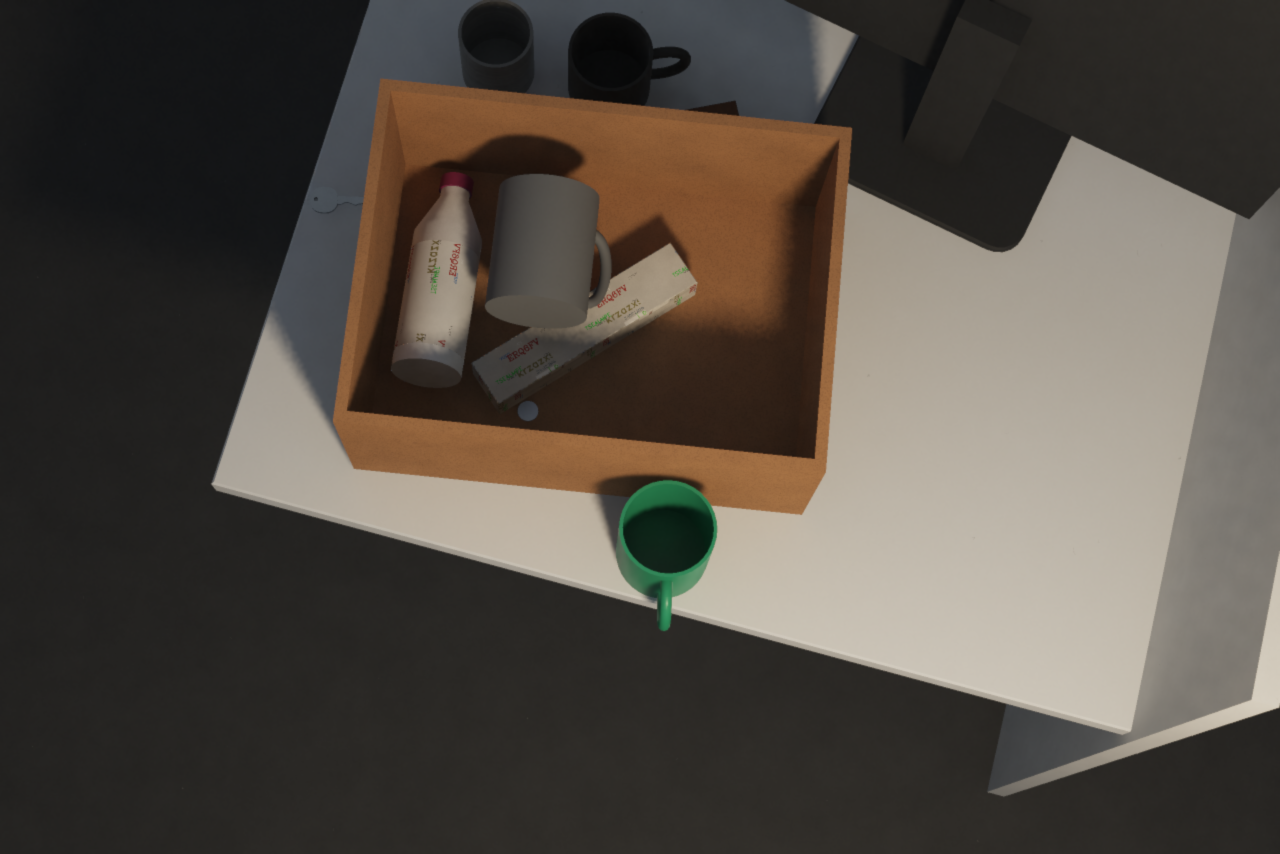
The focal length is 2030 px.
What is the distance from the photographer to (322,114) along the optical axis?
2525mm

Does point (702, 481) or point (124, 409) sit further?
point (124, 409)

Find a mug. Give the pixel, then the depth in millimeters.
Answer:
[617, 60], 1897 millimeters

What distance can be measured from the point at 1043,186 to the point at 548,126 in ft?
1.55

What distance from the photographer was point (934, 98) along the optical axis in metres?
1.77

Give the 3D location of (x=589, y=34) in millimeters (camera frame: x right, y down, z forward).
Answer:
(-46, -359, 1854)

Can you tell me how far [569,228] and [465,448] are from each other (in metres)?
0.21

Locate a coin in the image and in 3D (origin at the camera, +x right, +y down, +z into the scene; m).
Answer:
(527, 411), at (-0.101, -0.014, 1.810)

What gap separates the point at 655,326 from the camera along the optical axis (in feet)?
6.02

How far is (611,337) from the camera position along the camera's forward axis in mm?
1802

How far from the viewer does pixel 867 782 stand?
2.35 metres

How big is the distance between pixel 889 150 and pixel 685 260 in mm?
218

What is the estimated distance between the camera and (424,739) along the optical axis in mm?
2341

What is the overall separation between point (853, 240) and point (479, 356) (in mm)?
361

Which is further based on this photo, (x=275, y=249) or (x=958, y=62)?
(x=275, y=249)

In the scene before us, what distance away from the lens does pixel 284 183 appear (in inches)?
98.46

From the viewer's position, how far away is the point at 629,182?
1.86m

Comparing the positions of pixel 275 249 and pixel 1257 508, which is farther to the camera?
pixel 275 249

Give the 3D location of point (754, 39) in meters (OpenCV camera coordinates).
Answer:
(0.108, -0.366, 1.912)
